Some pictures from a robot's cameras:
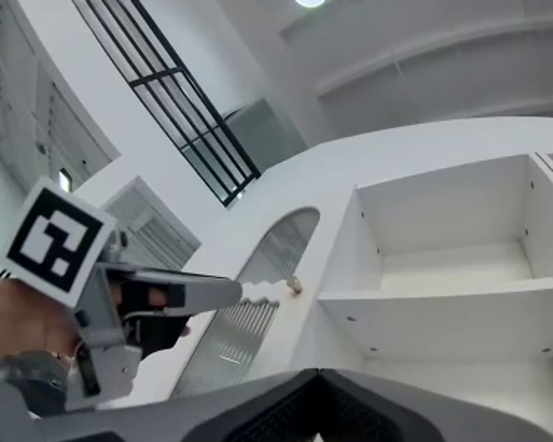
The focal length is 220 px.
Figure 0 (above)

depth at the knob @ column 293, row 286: 0.32 metres
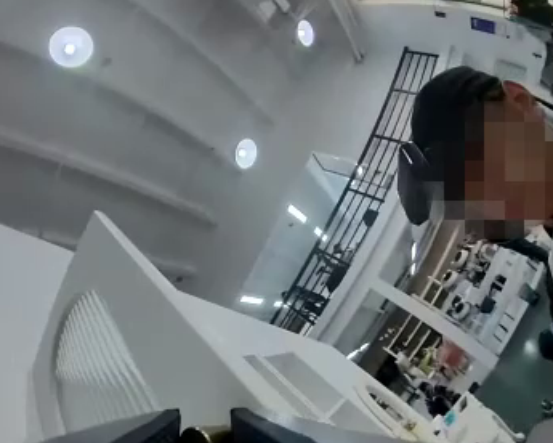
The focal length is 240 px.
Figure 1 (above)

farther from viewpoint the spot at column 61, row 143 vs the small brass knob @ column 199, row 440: the spot at column 61, row 143
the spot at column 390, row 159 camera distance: 4.92 metres
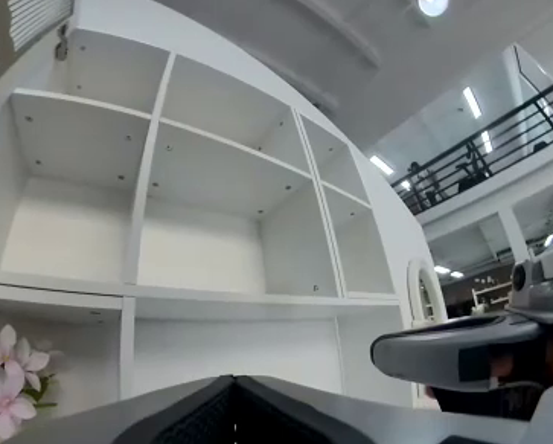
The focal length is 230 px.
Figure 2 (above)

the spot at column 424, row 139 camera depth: 4.98 metres
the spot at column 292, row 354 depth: 0.58 metres
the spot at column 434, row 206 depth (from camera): 3.61 metres
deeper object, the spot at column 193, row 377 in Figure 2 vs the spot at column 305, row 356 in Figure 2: the spot at column 305, row 356 in Figure 2
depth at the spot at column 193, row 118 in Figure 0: 2.42 metres
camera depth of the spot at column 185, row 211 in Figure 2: 0.60 metres
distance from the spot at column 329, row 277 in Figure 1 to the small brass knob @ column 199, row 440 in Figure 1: 4.96 metres
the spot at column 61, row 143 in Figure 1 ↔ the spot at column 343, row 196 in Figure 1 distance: 5.11 metres
